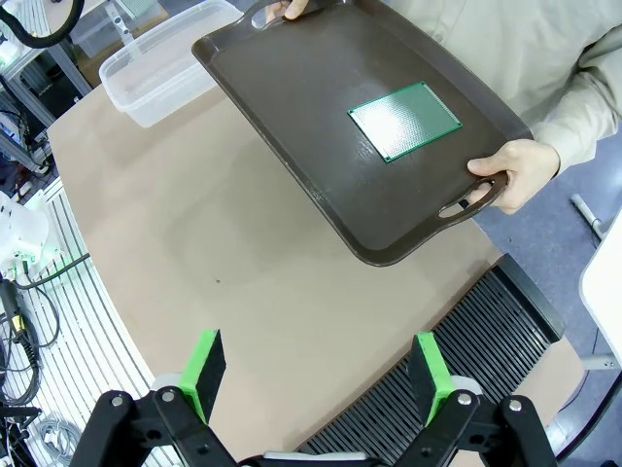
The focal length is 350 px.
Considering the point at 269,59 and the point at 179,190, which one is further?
the point at 179,190

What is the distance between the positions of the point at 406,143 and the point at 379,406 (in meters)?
0.373

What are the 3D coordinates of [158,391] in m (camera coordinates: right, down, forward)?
(-0.047, 0.046, 0.093)

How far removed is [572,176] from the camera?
5.247ft

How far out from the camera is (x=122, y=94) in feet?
2.228

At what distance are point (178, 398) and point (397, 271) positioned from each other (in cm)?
50.2

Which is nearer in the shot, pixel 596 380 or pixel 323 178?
pixel 323 178

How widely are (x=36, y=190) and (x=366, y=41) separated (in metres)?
2.062

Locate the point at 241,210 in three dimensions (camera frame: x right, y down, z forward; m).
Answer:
(-0.122, -0.052, 0.600)

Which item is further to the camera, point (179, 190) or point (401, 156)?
point (179, 190)

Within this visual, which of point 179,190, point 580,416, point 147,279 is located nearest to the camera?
point 147,279

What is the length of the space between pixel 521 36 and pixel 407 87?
7.73 inches

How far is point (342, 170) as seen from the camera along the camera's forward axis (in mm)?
392

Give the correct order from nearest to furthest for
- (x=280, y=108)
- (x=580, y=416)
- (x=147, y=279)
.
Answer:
(x=280, y=108) → (x=147, y=279) → (x=580, y=416)

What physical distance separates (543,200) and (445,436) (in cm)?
192.3

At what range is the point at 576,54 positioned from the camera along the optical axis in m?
0.358

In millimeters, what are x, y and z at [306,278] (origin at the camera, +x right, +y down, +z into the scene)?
(-8, 61, 562)

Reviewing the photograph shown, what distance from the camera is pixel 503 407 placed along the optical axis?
8.5 cm

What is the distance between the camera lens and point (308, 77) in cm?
43.4

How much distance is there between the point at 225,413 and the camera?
49.8 cm

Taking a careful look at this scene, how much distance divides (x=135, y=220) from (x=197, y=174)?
0.482ft

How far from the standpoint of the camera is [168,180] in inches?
24.53

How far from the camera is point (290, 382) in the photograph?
1.680 feet
